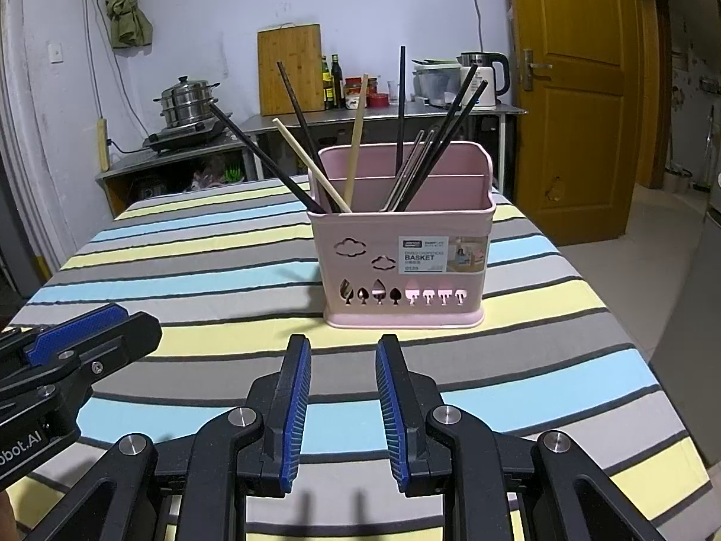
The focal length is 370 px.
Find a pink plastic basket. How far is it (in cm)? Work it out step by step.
Pixel: (405, 261)
Edge pixels: (314, 238), (489, 234)
Apparent span = √((489 − 314)² + (238 − 234)²) = 175 px
Actual span ≈ 13.3 cm
Distance = focal length × actual span ÷ apparent span = 370 × 13.3 ÷ 175 = 28.1 cm
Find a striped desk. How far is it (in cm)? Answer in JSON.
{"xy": [201, 273], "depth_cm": 43.3}
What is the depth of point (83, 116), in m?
1.17
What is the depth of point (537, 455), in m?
0.06
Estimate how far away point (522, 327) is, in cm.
28.5
